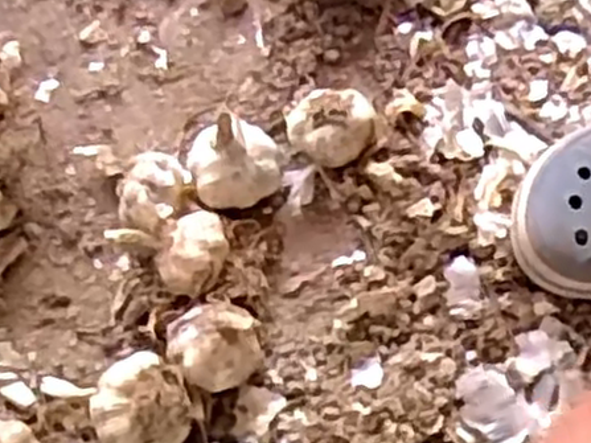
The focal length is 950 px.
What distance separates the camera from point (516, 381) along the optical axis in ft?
1.83

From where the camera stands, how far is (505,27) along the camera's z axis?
2.107 ft

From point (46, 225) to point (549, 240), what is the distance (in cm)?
31.9

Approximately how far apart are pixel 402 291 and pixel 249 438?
125mm

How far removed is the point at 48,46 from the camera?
68.1 cm

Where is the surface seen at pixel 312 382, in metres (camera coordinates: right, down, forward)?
(0.011, 0.096, 0.573)

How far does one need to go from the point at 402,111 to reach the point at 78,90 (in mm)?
225

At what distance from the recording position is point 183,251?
565mm

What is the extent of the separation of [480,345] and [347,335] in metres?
0.08

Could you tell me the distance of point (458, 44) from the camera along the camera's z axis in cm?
64.2

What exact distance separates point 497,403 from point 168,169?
0.798 ft

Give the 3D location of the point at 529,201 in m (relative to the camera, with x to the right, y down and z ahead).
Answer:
(0.138, -0.012, 0.552)

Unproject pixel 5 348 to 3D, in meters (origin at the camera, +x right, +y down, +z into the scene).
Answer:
(-0.175, 0.077, 0.598)

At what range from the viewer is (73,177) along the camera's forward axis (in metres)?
0.64

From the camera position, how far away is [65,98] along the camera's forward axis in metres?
0.67

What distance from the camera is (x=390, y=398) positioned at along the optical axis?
0.56 metres

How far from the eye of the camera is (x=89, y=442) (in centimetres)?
57.2
